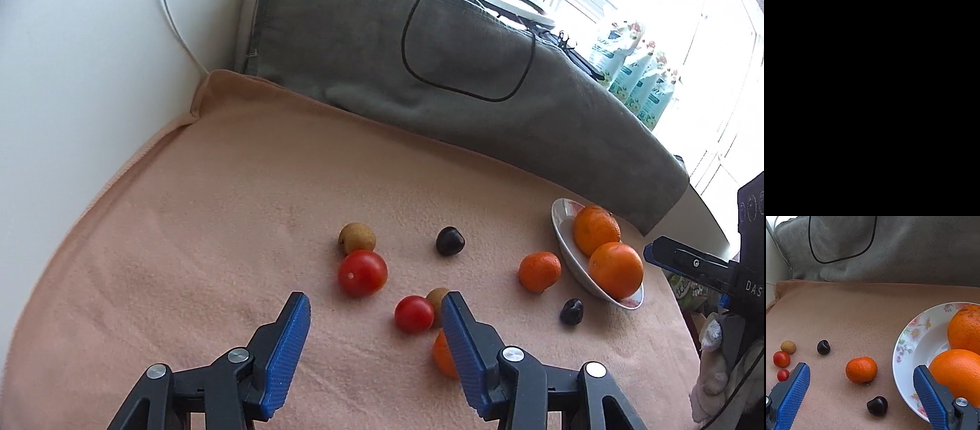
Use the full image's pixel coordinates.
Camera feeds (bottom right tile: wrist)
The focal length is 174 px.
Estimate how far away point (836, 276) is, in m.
0.41
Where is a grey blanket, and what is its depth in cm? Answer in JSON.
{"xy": [943, 242], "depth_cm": 22.2}
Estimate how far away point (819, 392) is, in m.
0.24
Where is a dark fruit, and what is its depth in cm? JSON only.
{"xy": [877, 406], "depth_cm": 18.3}
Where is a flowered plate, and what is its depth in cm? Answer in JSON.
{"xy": [901, 346], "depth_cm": 21.9}
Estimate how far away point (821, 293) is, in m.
0.43
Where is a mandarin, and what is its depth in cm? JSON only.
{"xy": [861, 374], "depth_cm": 20.9}
